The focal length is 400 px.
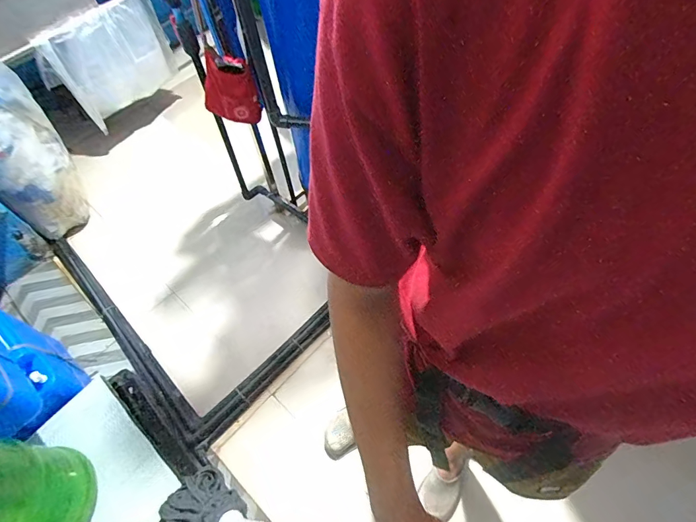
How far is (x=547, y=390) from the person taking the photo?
0.359 m

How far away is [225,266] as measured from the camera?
167.5 cm

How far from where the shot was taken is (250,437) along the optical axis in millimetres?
1295

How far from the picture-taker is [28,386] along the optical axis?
1096mm

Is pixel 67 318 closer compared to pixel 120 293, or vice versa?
pixel 67 318

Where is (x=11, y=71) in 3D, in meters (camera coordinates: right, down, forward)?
(-1.438, -0.811, 1.708)

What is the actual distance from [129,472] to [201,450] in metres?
0.204

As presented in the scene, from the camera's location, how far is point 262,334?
163.1 centimetres

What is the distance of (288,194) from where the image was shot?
1.736 metres

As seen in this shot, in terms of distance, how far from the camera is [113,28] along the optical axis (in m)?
2.041

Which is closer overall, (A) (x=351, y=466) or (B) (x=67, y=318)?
(A) (x=351, y=466)

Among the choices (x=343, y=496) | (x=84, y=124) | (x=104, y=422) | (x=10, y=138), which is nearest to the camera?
(x=104, y=422)

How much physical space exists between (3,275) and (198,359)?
94.4 cm

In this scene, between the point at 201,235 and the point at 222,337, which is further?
the point at 201,235

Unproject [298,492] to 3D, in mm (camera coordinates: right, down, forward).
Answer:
(-157, 737, 1272)

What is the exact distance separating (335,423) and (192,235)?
1050 millimetres

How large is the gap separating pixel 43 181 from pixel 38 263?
0.395 metres

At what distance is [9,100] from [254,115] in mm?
1034

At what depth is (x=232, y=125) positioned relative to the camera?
1488 millimetres

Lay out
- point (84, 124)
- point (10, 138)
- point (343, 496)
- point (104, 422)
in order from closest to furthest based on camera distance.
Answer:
point (104, 422)
point (343, 496)
point (10, 138)
point (84, 124)

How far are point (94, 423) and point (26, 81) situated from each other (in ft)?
5.406

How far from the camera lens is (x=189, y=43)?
1.297 meters

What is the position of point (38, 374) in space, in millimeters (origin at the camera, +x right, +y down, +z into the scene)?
(-873, 319, 1127)
